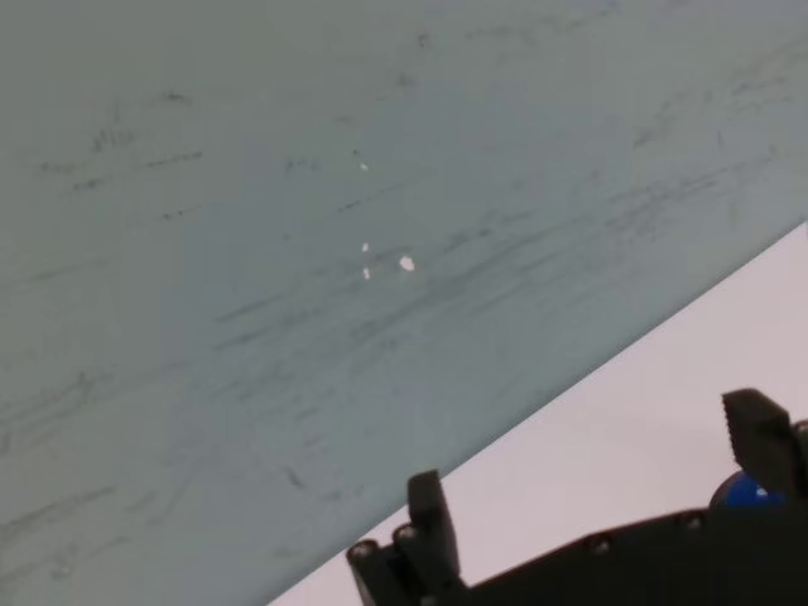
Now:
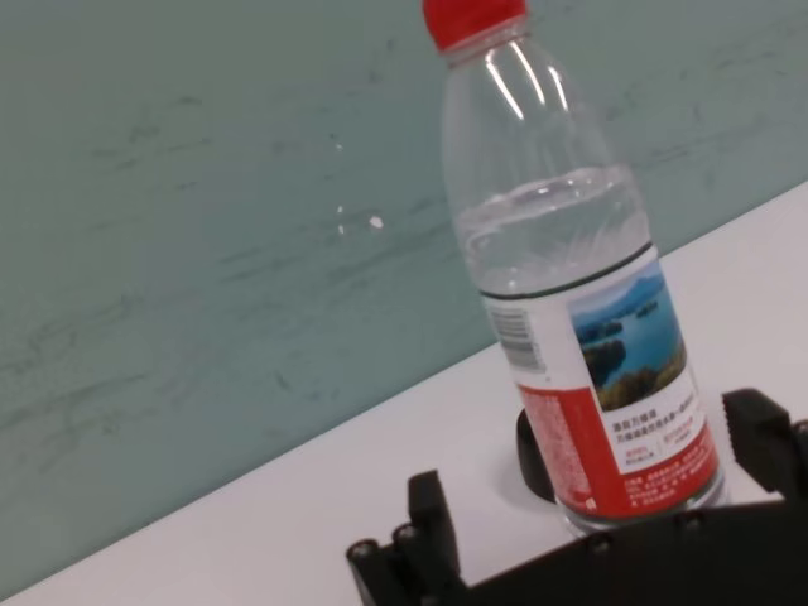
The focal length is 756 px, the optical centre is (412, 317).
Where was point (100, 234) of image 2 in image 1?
[48, 286]
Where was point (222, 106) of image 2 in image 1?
[220, 108]
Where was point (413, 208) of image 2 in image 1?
[448, 246]
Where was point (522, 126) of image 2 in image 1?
out of view
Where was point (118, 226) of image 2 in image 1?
[74, 274]
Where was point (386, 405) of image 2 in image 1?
hidden
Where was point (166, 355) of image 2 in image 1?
[141, 457]
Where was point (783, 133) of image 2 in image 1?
[794, 164]
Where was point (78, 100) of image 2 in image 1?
[19, 90]
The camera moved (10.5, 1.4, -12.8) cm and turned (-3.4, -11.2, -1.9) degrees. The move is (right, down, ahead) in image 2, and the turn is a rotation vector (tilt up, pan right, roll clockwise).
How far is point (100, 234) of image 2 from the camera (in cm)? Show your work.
Match in image 1: (48, 286)
Lens distortion: small
Without the rotation = (48, 286) rotated by (3.4, 11.2, 1.9) degrees = (217, 236)
Disparity in x = 217 − 100 = 117 px
Pixels from centre = 217 − 412 = -195 px
Depth = (focal length × move right − pixels from centre × move ahead) ÷ disparity = (756 × 10.5 − (-195) × (-12.8)) ÷ 117 = (7938 − 2496) ÷ 117 = 5442 ÷ 117 = 46.5 cm
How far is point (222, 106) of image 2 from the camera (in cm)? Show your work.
Match in image 1: (220, 108)
Lens distortion: small
Without the rotation = (220, 108) rotated by (3.4, 11.2, 1.9) degrees = (377, 62)
Disparity in x = 377 − 222 = 155 px
Pixels from centre = 377 − 412 = -35 px
Depth = (focal length × move right − pixels from centre × move ahead) ÷ disparity = (756 × 10.5 − (-35) × (-12.8)) ÷ 155 = (7938 − 448) ÷ 155 = 7490 ÷ 155 = 48.3 cm
